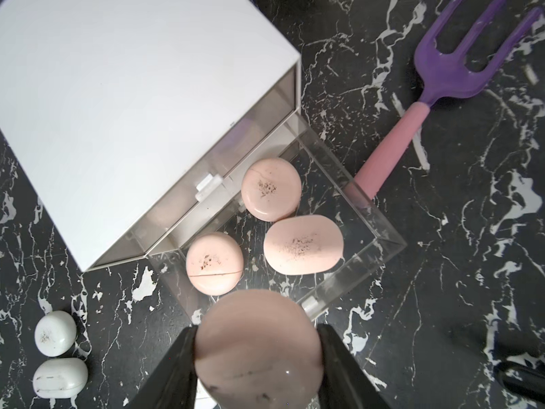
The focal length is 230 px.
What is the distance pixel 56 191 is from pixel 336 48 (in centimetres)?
28.0

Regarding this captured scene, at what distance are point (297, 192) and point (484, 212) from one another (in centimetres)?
19.0

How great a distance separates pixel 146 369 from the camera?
25.9cm

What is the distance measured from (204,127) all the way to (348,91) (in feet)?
0.642

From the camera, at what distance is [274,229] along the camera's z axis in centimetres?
17.6

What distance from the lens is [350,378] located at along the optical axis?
0.066 meters

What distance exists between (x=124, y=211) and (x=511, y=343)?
1.101 ft

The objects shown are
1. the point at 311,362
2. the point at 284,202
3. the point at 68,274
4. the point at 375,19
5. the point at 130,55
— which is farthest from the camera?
the point at 68,274

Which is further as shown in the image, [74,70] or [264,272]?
[264,272]

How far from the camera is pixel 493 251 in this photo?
0.755 feet

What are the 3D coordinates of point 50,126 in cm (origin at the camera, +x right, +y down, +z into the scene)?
(-13.2, -4.3, 12.6)

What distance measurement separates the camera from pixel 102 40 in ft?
0.413

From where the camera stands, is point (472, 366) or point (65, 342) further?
point (65, 342)

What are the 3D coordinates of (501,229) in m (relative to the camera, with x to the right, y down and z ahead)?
(0.214, 0.022, 0.231)

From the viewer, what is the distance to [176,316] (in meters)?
0.259

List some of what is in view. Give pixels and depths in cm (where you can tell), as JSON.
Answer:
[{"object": "open bottom tray", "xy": [383, 243]}, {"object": "purple-and-pink toy fork", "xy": [449, 66], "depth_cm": 23.7}]

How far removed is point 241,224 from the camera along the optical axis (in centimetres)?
25.7

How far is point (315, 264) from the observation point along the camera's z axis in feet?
0.560
